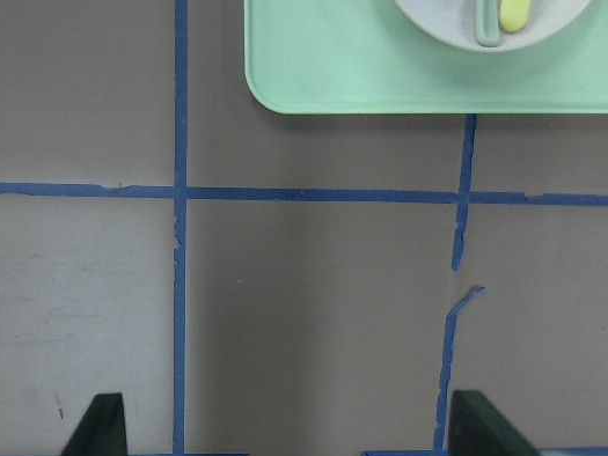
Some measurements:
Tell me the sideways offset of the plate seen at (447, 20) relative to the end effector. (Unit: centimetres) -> About 13.8 cm right.
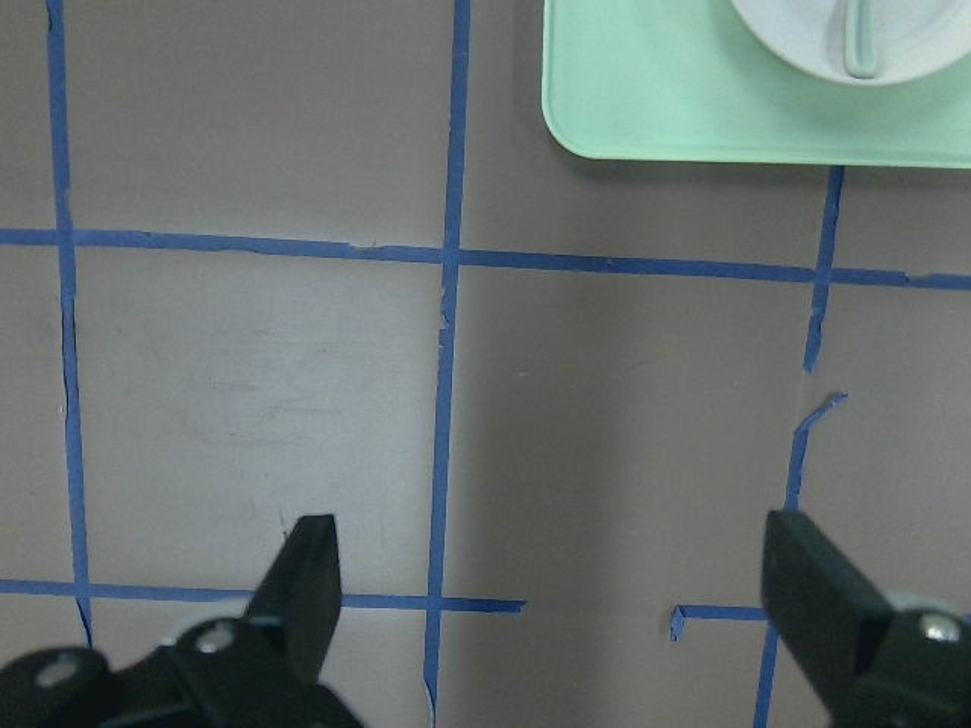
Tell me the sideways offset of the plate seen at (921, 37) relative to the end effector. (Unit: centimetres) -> About 23.3 cm right.
